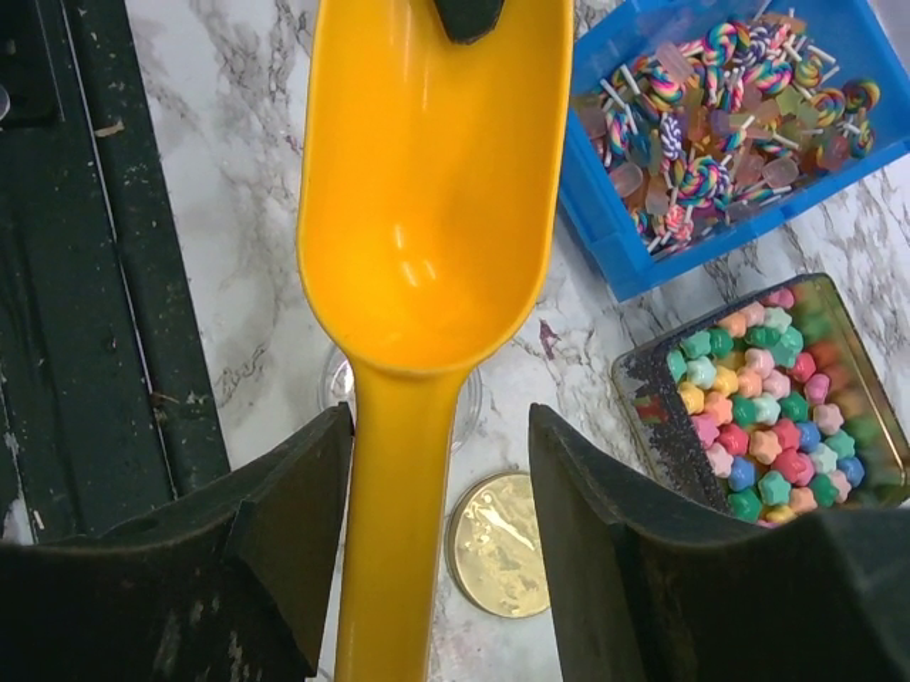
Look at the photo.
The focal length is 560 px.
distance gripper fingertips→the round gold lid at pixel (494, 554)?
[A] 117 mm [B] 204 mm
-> B
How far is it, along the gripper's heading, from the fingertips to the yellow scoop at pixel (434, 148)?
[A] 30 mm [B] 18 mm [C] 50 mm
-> C
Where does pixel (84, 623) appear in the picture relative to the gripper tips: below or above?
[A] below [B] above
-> A
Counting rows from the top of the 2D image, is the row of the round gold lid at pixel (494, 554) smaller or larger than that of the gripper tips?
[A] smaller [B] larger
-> B
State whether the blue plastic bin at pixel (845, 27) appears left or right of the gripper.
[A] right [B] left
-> A
